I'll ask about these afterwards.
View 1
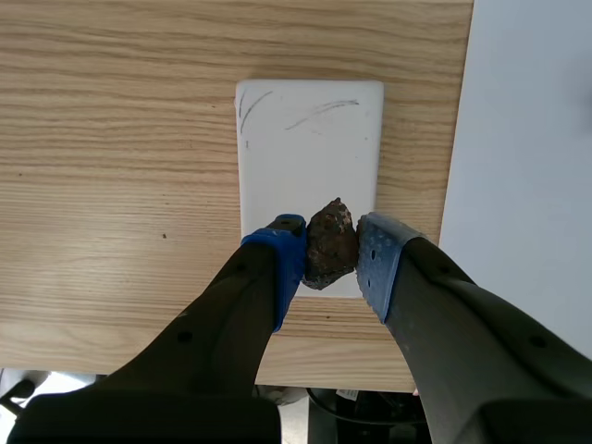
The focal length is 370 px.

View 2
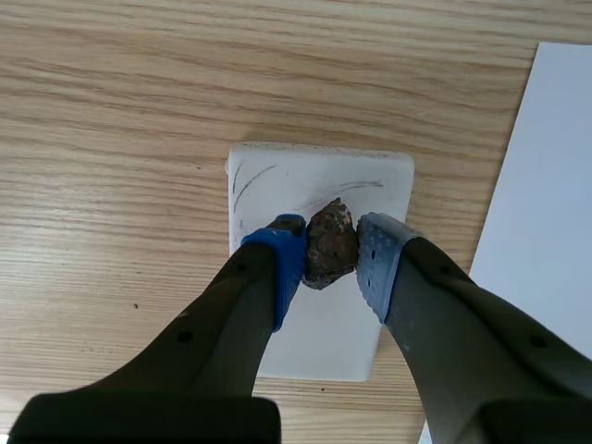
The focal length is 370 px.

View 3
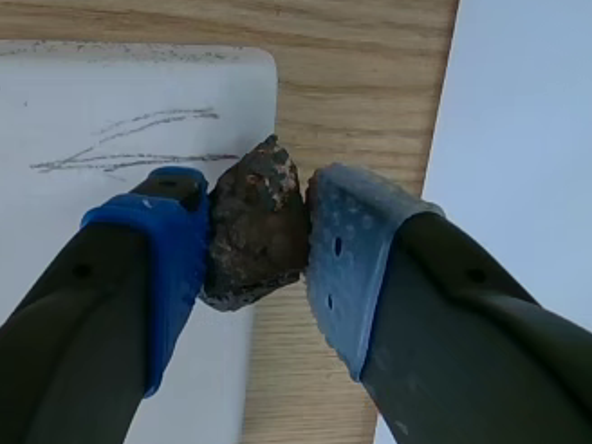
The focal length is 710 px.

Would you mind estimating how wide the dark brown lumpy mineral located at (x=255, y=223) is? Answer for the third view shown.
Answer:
1.9 centimetres
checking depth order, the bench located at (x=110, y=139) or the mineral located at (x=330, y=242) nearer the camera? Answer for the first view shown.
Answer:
The mineral
